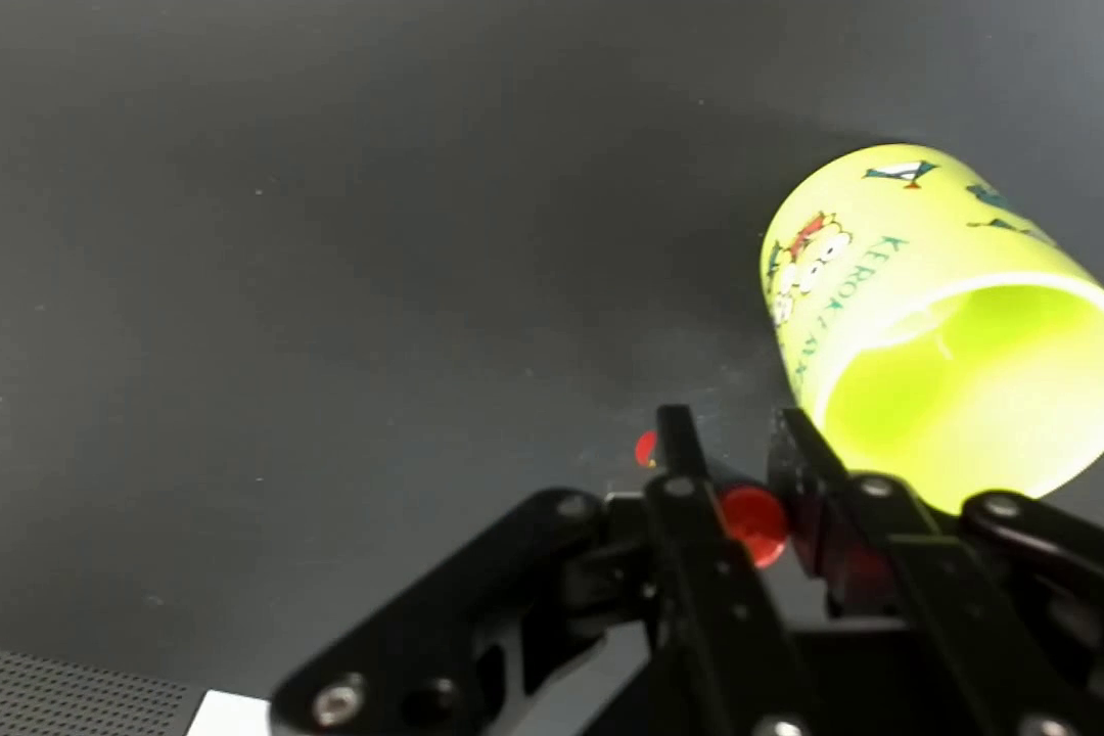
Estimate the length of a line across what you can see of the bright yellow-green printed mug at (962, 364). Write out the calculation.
True size ≈ 12.7 cm
Endpoints: (784, 201), (1080, 471)
Size in the image = sqrt((1080 - 784)^2 + (471 - 201)^2) = 401 px
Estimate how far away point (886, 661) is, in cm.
9.0
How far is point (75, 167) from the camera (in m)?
0.270
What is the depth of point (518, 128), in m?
0.260
